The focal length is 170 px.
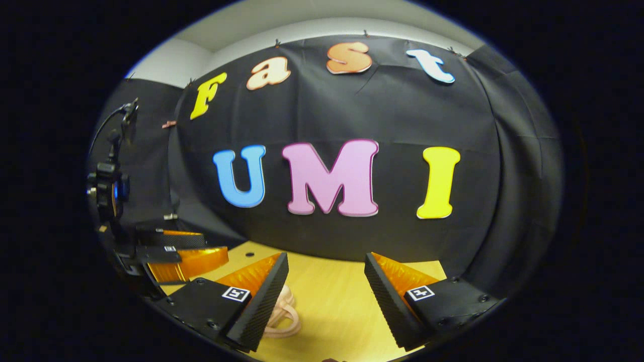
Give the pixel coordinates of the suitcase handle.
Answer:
(284, 314)

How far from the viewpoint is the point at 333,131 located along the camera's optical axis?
0.55 m

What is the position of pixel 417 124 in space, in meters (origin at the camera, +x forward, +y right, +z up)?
(0.472, 0.340, 0.250)

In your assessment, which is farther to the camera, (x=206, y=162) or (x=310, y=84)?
(x=206, y=162)

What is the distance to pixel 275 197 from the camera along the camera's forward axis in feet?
2.18

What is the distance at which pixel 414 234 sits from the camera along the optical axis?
1.843ft

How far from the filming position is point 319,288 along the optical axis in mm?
519

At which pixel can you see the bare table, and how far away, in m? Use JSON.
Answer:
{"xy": [337, 301], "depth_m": 0.437}

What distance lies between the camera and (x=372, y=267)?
11.6 cm

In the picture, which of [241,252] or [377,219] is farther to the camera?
[241,252]

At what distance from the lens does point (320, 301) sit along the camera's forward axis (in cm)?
44.2

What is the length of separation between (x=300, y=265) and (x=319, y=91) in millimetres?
876

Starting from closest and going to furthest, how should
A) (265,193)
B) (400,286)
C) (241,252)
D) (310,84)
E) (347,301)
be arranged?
(400,286) < (347,301) < (310,84) < (265,193) < (241,252)

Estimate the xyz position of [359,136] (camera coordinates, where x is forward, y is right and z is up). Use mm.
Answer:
(532, 129, 197)

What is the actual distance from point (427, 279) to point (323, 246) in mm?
670

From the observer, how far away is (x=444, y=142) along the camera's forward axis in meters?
0.46

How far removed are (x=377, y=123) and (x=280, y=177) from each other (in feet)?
1.44

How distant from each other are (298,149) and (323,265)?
1.991ft

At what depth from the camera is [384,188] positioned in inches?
21.63
